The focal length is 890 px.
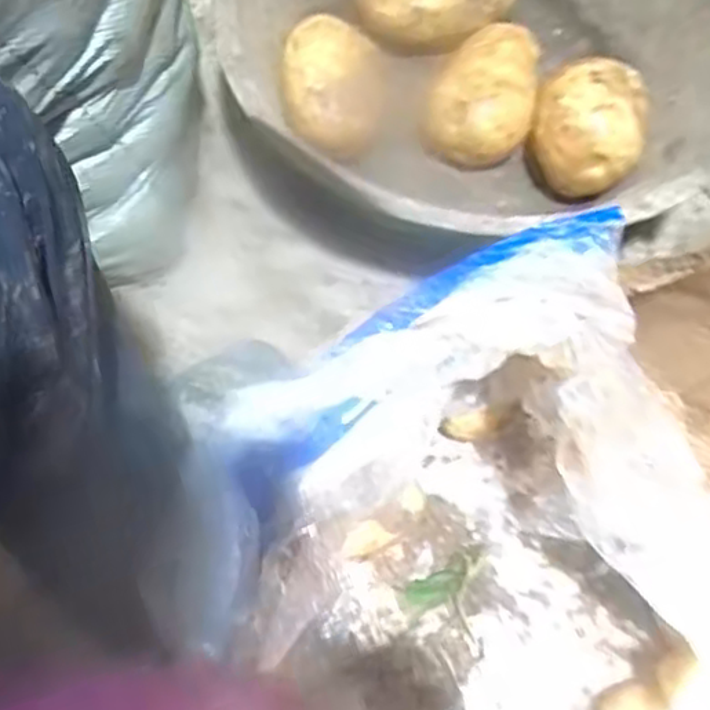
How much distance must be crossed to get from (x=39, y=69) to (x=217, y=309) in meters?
0.265

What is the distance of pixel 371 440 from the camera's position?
1.317ft

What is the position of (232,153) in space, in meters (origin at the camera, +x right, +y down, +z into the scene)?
(-0.110, -0.178, 0.770)

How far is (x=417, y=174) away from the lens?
74.1cm

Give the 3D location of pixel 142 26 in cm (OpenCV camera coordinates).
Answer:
(-14.2, -21.9, 57.3)

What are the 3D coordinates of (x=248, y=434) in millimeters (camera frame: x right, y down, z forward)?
(-51, 37, 413)

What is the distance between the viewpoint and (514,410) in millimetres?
649

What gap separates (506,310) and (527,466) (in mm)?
277

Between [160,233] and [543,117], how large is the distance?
1.039 ft

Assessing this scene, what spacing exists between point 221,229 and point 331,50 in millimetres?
171

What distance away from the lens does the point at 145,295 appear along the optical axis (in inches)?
27.66

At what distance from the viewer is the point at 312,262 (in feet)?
2.470

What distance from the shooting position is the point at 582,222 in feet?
1.449

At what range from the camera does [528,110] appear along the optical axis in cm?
72.3

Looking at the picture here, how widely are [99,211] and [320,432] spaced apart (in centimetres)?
32.1

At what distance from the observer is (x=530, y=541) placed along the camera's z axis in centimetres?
66.5

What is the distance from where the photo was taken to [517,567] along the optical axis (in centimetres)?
66.1

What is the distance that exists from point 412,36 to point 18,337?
57.1cm
